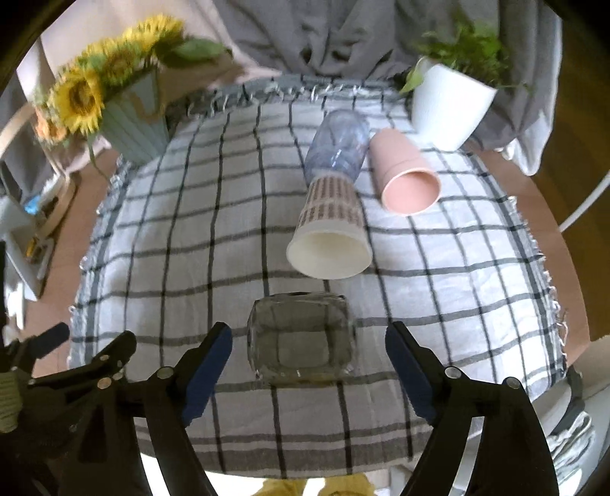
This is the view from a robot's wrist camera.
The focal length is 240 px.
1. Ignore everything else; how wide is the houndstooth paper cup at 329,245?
0.063 m.
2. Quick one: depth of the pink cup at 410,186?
0.260 m.
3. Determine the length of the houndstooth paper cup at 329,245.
0.101 m.
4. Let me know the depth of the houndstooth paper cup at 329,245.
0.192 m.
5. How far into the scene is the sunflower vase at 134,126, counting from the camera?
0.256 m.
